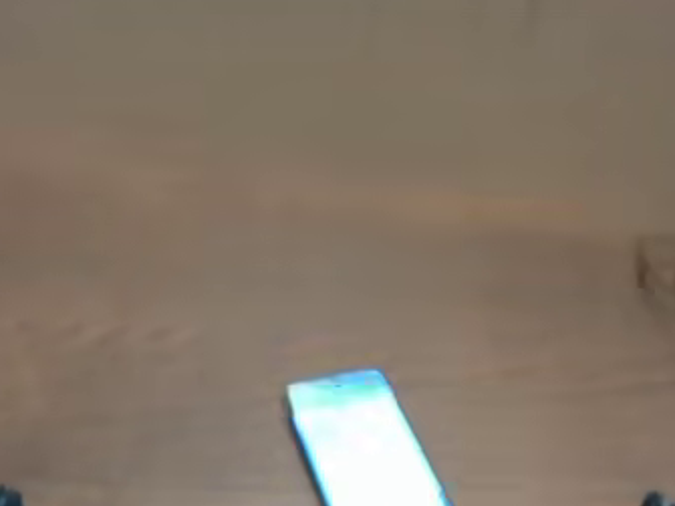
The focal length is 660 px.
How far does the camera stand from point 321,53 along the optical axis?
1.992ft

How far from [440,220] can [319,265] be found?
15.3 cm

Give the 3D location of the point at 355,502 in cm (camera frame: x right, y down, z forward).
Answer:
(1.1, 15.0, 38.3)

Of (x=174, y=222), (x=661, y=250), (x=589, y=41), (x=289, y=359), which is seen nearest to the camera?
(x=289, y=359)

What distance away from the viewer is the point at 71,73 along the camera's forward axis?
23.07 inches

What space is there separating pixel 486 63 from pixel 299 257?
0.264 metres

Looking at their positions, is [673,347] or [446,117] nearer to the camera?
[673,347]

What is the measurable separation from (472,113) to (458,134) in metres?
0.025

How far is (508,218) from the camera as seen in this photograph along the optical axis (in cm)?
67.5

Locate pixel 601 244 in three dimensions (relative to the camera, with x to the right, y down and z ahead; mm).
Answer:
(272, -8, 676)

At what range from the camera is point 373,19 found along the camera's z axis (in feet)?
1.950

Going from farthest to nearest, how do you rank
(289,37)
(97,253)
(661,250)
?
(661,250), (289,37), (97,253)

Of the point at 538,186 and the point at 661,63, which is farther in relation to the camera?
the point at 538,186

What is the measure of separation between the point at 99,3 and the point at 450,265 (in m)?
0.372

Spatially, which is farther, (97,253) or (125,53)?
(125,53)

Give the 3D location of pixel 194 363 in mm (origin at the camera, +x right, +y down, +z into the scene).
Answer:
(-98, 76, 445)

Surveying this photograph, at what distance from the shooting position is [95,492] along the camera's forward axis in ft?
1.179

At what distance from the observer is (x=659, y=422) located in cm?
49.8

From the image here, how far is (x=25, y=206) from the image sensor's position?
1.745 feet

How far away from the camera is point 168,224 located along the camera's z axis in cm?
55.3

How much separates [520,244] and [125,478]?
43.0 centimetres

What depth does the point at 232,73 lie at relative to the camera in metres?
0.608
